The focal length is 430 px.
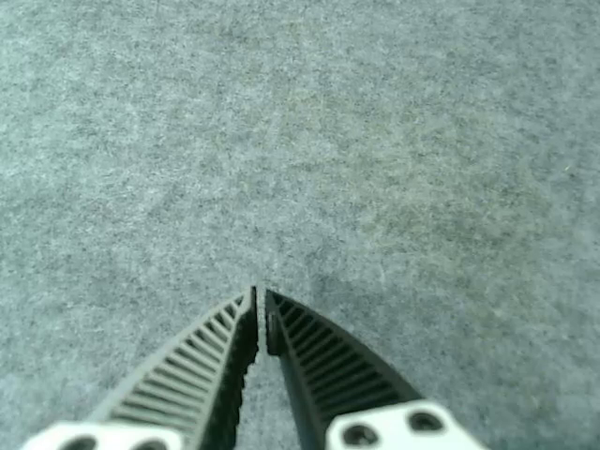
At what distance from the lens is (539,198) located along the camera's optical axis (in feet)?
0.628

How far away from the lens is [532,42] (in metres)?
0.209

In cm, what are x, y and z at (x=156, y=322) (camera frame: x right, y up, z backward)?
(-5.6, -4.2, -17.7)

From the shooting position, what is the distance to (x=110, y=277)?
0.594 feet

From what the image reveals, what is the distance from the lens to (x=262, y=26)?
8.38 inches

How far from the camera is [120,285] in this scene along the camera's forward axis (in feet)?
0.592

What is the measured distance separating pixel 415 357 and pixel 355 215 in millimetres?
64

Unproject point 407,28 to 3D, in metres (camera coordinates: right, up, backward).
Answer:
(0.057, 0.095, -0.211)

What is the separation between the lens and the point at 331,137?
19.5 cm

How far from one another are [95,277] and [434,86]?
176mm

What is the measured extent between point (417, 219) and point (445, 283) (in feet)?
0.097

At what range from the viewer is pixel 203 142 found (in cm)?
19.7

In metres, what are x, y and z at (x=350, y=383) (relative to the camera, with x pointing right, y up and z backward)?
(0.012, -0.034, -0.089)

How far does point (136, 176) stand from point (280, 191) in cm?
6.6

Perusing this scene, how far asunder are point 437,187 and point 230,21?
129 millimetres

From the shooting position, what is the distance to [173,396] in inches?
3.43

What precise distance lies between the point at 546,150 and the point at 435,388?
11.9 cm

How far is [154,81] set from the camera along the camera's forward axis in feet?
0.674
